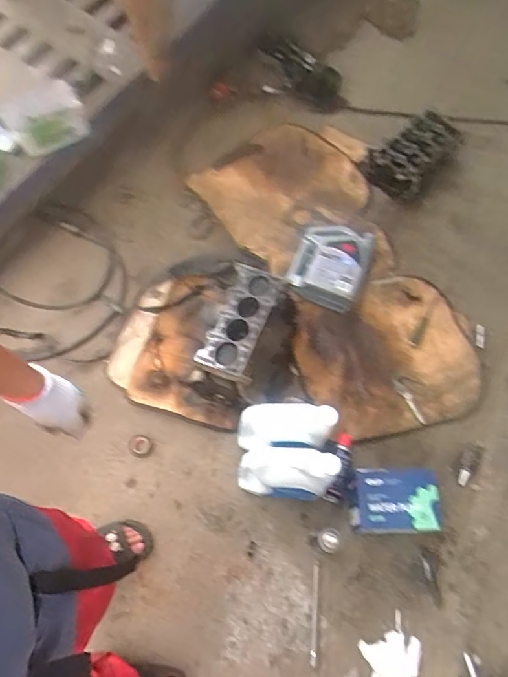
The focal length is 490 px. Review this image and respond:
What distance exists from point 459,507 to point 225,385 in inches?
29.55

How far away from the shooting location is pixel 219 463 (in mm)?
1381

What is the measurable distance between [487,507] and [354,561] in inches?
16.23

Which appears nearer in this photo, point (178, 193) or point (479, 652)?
point (479, 652)

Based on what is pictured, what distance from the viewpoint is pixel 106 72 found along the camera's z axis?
177.9 cm

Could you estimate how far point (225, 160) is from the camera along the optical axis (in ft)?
6.337

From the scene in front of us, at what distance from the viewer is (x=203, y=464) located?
138.3 cm

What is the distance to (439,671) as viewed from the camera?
1167mm

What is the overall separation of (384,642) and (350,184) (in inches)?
58.72

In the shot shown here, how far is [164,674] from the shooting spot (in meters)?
1.140

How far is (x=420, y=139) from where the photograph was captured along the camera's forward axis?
5.614 ft

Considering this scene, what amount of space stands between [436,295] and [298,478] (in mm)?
827

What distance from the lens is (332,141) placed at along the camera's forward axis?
1.918 metres

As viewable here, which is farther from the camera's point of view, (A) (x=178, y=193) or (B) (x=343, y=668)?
(A) (x=178, y=193)

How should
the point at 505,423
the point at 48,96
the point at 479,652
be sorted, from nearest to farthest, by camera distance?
the point at 479,652
the point at 505,423
the point at 48,96

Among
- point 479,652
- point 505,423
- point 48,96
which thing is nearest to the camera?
point 479,652

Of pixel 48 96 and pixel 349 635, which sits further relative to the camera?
pixel 48 96

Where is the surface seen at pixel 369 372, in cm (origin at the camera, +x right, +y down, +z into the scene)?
(36.0, 10.7, 152.1)

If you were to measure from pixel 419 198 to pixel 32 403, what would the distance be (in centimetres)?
150.3

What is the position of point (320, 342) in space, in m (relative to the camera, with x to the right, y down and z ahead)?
(0.209, 0.015, 1.546)

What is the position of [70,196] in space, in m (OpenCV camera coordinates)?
(-0.667, -0.516, 1.837)

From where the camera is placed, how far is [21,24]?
180.0 centimetres

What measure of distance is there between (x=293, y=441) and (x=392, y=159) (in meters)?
1.070
